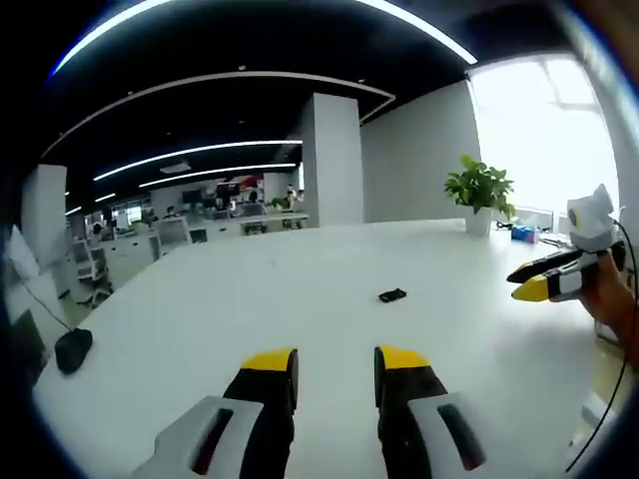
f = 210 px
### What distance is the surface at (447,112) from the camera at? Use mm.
About 1851 mm.

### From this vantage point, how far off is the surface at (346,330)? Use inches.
About 9.2 in.

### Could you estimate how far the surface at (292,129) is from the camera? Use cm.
About 385.4 cm.

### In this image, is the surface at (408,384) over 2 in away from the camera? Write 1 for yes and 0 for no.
1

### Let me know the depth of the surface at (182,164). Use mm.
About 4097 mm.

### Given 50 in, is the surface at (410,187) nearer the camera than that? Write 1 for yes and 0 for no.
0

